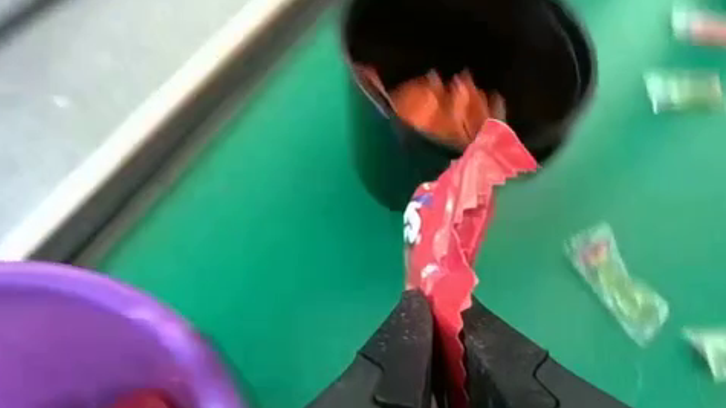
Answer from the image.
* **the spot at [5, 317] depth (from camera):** 7 inches
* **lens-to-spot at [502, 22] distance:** 13 inches
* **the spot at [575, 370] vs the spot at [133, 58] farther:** The spot at [133, 58]
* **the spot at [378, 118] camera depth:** 10 inches
